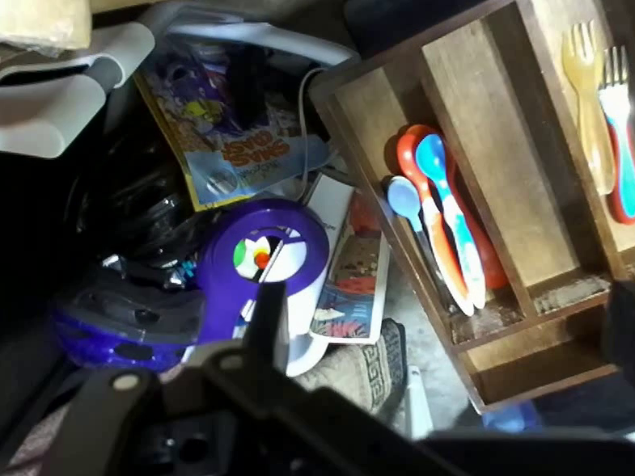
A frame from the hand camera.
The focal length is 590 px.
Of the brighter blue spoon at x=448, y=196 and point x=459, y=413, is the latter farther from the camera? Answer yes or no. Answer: Yes.
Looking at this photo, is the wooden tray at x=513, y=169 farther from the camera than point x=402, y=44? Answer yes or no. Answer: Yes.
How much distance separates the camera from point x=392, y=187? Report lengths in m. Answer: Around 0.446 metres.
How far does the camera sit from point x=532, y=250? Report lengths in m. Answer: Around 0.472 metres.
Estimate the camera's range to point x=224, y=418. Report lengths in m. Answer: Around 0.111 metres.
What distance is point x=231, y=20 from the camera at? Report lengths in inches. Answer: Around 32.0 inches.
